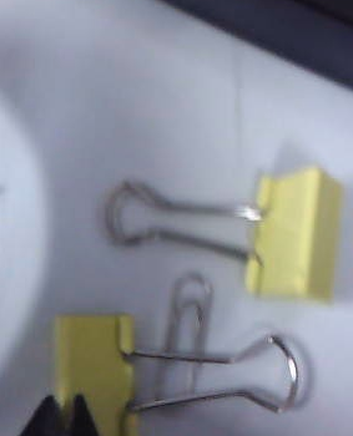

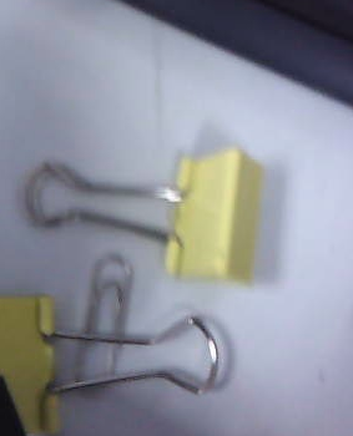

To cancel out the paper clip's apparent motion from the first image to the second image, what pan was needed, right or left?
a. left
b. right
a
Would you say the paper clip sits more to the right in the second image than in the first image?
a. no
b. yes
a
